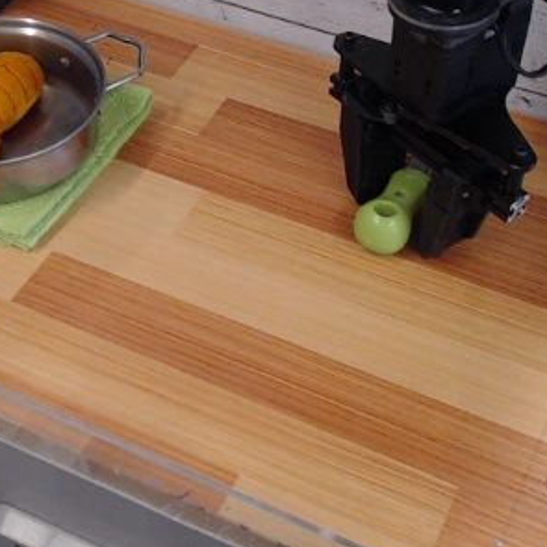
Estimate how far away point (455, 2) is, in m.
0.39
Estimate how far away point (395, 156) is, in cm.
48.3
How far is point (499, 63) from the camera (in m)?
0.43
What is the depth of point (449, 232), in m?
0.44
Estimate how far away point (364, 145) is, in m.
0.46
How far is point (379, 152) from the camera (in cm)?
47.3
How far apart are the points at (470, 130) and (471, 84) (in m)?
0.02
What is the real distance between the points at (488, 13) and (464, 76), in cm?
3.0
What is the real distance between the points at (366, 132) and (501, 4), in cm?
8.0
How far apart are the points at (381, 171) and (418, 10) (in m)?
0.10
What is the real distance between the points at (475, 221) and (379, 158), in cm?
4.8
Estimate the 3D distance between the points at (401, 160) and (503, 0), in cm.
10.1
